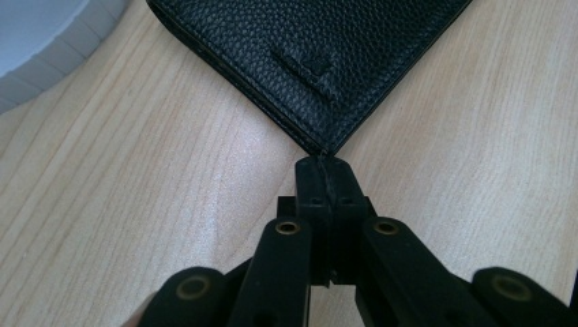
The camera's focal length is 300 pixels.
Operator: From the camera's point of view, is the surface at <547, 173> or the surface at <278, 214> farther away?
Robot: The surface at <547, 173> is farther.
Operator: camera to the wallet @ <314, 61> distance pls
Robot: 10.8 centimeters from the camera.
Operator: Quick sanity check: the surface at <71, 41> more than 4.6 centimeters out from the camera? (yes/no)
Robot: yes
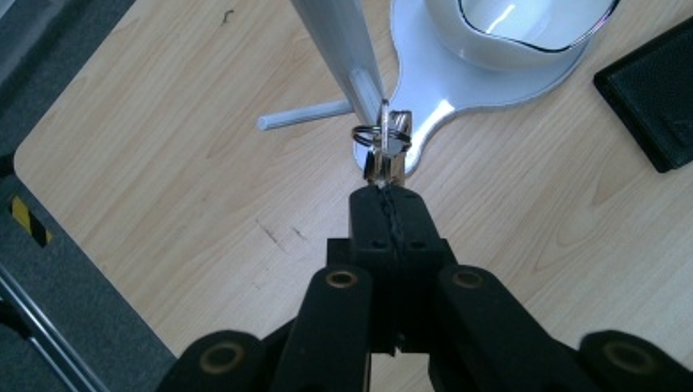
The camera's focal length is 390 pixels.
Operator: From the camera's point of view, is the surface at <416, 64> or the surface at <92, 64> farther away?
Robot: The surface at <92, 64> is farther.
Operator: camera to the surface at <449, 136> distance pls
Robot: 33.2 centimeters from the camera.
Operator: Quick sanity check: the surface at <343, 180> more than 76 centimeters out from the camera? (yes/no)
Robot: no
